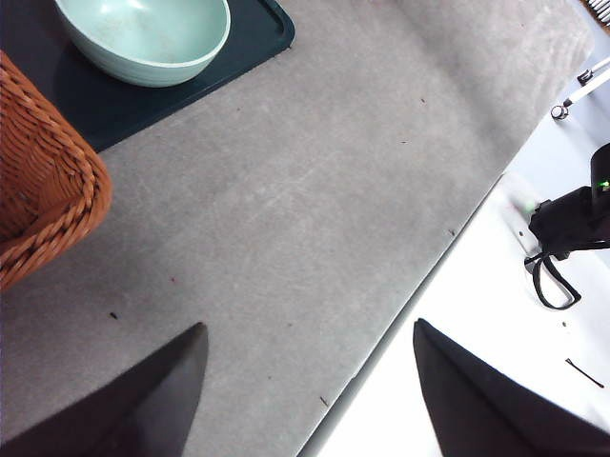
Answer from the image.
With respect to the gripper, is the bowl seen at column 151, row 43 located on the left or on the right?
Easy: left.

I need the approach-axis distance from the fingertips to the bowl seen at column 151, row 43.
Estimated 29 centimeters.

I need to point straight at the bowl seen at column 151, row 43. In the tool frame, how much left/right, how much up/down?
Shift 13 centimeters left and 9 centimeters up.

